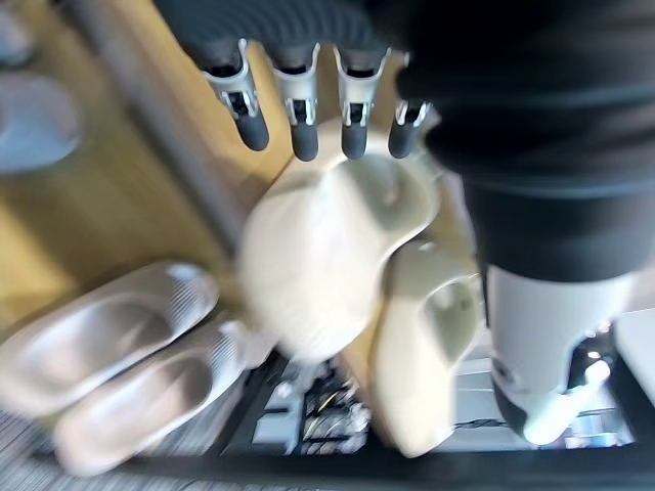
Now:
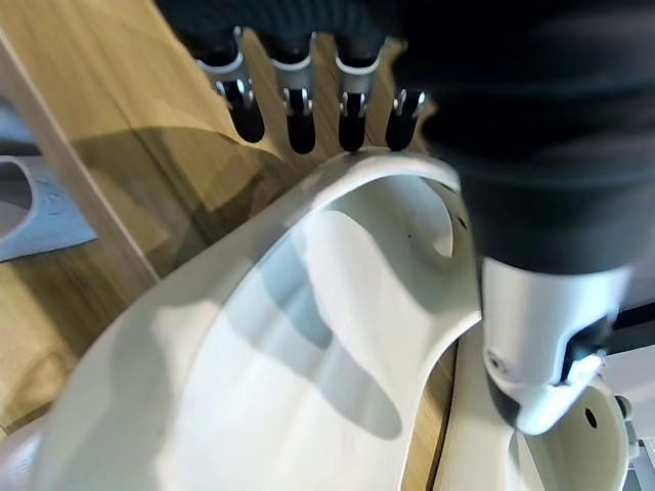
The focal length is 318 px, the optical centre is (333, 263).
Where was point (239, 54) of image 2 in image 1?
on the gripper
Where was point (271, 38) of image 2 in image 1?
on the gripper
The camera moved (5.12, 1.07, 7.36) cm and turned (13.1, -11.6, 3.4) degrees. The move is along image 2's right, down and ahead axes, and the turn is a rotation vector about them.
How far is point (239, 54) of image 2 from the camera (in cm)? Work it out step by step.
Match in image 1: it moves with the camera, so can't triangulate
Depth by eye ≈ 10.4 cm
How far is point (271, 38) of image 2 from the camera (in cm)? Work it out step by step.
Match in image 1: it moves with the camera, so can't triangulate
Depth by eye ≈ 8.9 cm
